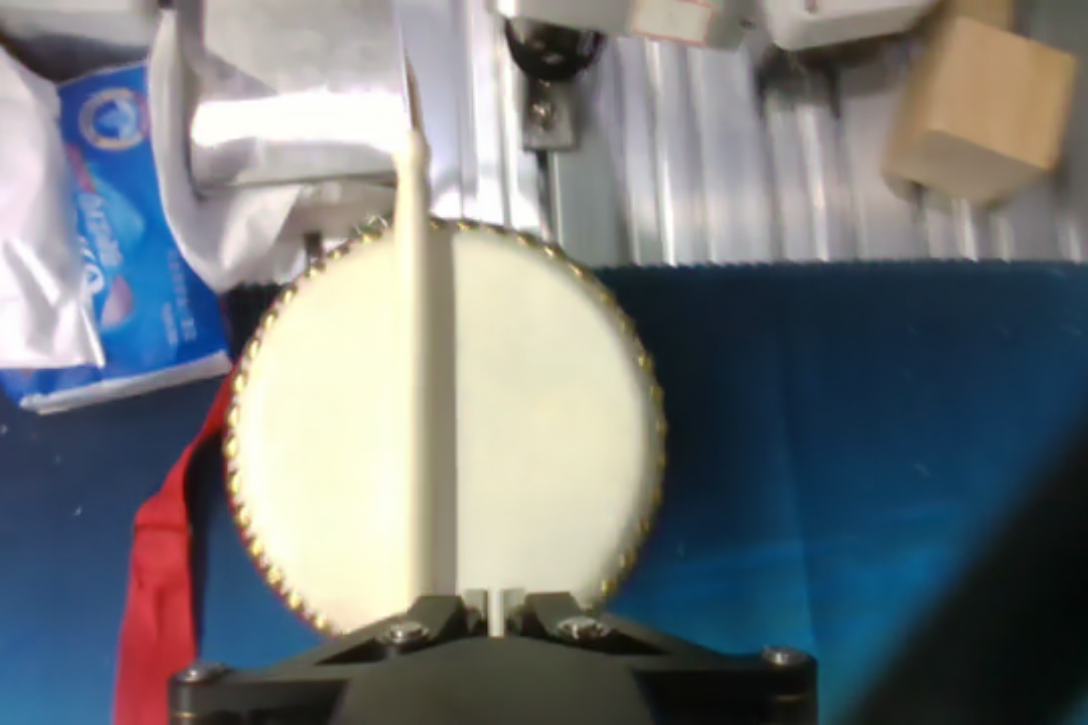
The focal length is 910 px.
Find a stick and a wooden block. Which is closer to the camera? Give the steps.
Stick: at (412, 383), depth ≈ 32.7 cm
Wooden block: at (978, 105), depth ≈ 42.6 cm
Compare the depths: 32.7 < 42.6
Closer: stick
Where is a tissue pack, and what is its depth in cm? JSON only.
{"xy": [87, 222], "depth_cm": 39.6}
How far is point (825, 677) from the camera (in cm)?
43.8
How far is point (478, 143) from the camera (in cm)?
46.9
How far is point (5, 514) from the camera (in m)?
0.42
